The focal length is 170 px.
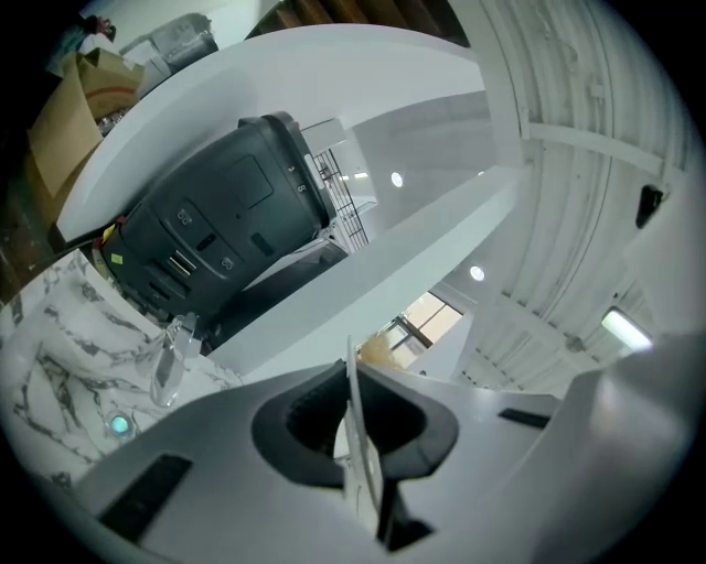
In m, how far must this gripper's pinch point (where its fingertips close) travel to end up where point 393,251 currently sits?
0.507

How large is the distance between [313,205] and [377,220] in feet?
19.273

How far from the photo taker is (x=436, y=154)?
336.7 cm

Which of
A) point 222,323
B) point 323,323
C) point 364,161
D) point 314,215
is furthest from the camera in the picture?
point 364,161

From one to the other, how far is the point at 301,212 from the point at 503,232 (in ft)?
5.776

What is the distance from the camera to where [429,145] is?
3321 mm

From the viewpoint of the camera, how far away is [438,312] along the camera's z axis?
5603mm

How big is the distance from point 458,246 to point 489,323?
7.710ft

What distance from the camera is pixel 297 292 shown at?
630 millimetres

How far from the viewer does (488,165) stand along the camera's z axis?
2691 mm

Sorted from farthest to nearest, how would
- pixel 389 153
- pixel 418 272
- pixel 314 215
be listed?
pixel 389 153, pixel 314 215, pixel 418 272

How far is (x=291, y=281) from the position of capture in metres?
0.899

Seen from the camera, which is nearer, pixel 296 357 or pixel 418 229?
pixel 296 357

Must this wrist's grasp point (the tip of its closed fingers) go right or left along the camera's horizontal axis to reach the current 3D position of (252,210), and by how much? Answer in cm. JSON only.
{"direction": "left", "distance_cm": 35.2}

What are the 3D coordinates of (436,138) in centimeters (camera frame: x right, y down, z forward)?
(210.8, -354.6, 306.8)

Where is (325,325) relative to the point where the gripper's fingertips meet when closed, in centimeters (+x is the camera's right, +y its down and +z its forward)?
(-7.9, 7.3, 35.4)

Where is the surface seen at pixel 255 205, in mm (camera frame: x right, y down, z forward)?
(-330, -265, 501)

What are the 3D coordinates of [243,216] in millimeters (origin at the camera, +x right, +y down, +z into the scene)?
(-373, -227, 498)

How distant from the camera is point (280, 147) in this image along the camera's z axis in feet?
1.444

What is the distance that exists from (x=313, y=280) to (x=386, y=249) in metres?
0.301

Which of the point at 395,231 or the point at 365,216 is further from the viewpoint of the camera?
the point at 365,216

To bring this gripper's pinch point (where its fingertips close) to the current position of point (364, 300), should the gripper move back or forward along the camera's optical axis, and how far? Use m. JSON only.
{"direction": "forward", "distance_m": 0.376}

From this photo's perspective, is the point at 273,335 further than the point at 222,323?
No

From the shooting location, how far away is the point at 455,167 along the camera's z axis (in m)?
3.271

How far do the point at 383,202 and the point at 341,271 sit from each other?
5.934m

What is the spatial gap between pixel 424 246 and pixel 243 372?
71.6 cm

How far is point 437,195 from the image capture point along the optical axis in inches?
161.00
